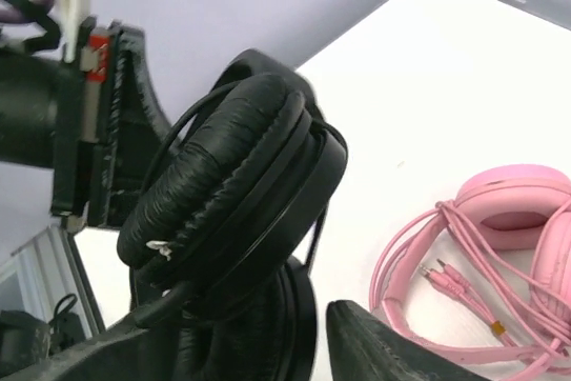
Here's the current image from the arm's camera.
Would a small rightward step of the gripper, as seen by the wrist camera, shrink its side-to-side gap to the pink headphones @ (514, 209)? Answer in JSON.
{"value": "yes"}

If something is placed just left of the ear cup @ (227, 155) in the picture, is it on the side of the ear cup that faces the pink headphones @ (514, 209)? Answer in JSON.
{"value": "no"}

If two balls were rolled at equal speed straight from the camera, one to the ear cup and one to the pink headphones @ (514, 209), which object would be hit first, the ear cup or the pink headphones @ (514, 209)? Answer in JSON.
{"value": "the ear cup"}

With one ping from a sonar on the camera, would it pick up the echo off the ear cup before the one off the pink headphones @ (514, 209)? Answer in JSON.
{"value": "yes"}

